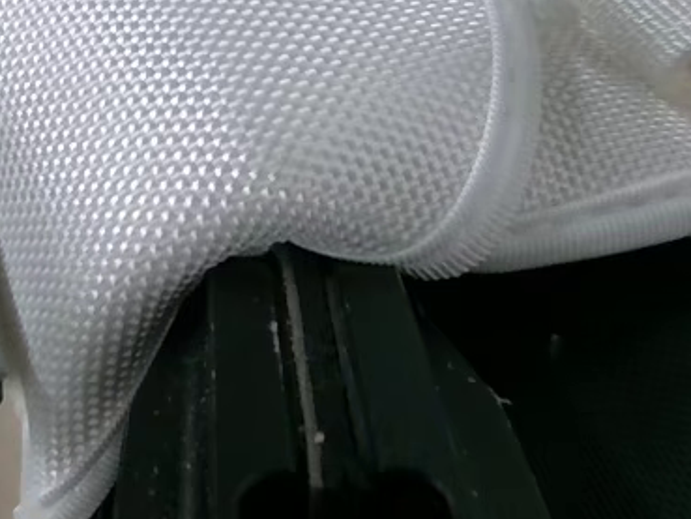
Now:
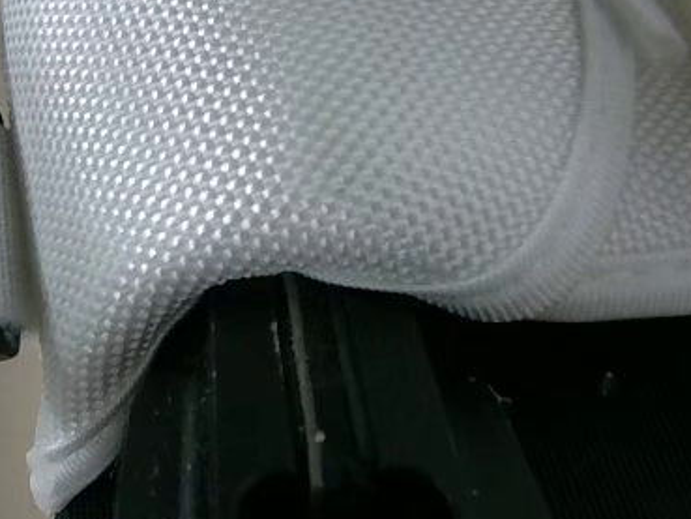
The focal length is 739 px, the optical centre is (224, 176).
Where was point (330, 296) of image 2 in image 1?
on the gripper
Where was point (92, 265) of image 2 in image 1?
moved
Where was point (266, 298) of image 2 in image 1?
on the gripper
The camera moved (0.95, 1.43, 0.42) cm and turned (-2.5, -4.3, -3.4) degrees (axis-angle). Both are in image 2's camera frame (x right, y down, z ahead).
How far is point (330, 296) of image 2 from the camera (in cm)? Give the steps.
In image 1: it moves with the camera, so can't triangulate
Depth ≈ 6.2 cm
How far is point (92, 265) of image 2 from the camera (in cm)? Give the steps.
In image 1: it moved, so can't triangulate
Depth ≈ 6.8 cm
